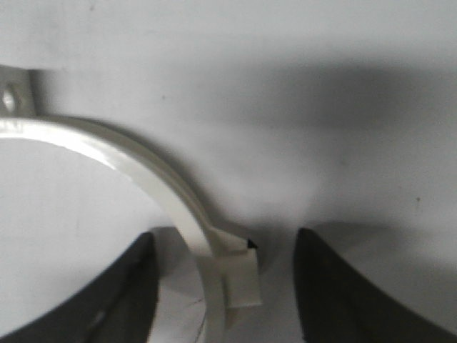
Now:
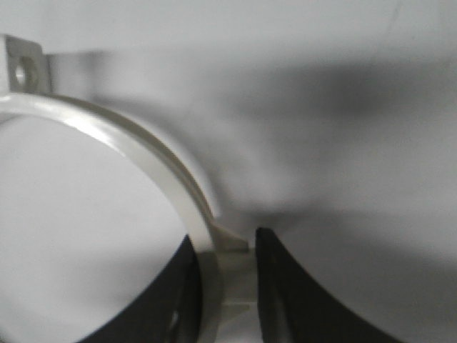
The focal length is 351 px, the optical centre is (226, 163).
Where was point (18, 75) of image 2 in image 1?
moved
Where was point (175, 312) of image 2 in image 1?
on the gripper
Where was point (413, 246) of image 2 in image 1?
out of view
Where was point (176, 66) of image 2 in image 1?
out of view
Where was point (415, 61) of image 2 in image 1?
out of view
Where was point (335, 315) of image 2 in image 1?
on the gripper
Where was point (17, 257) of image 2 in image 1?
out of view
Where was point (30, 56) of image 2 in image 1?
moved
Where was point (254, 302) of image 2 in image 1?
on the gripper
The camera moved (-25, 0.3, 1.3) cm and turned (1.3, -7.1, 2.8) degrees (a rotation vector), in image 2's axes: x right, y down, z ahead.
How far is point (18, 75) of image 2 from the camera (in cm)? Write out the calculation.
Same point in image 1: it moved, so can't triangulate
Estimated depth: about 11.4 cm
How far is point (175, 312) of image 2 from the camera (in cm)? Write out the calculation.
Same point in image 1: it moves with the camera, so can't triangulate
Estimated depth: about 7.1 cm
